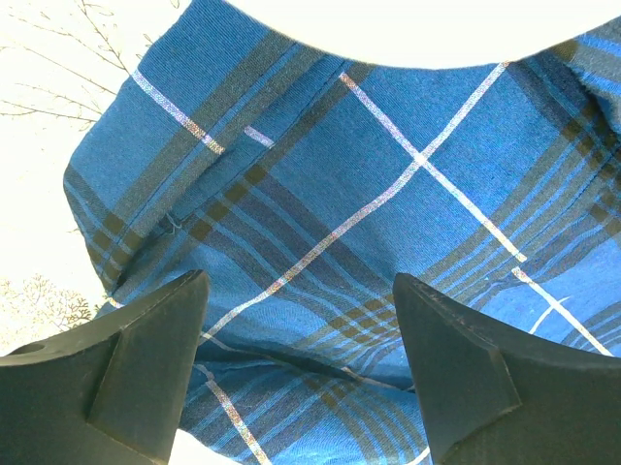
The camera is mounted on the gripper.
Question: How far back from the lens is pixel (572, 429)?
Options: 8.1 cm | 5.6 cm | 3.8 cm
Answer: 5.6 cm

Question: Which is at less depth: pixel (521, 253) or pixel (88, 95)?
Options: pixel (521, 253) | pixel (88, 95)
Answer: pixel (88, 95)

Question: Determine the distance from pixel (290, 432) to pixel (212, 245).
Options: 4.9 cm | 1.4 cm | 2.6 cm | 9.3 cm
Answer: 9.3 cm

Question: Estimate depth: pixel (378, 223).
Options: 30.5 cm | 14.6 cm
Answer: 14.6 cm

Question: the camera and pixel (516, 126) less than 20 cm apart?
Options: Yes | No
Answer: Yes

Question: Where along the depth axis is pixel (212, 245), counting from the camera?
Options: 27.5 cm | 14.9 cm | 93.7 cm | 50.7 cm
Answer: 14.9 cm

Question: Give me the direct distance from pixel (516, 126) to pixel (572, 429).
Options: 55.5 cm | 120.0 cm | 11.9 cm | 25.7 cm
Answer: 11.9 cm

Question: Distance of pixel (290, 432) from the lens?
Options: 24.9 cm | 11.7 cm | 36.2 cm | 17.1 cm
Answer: 17.1 cm

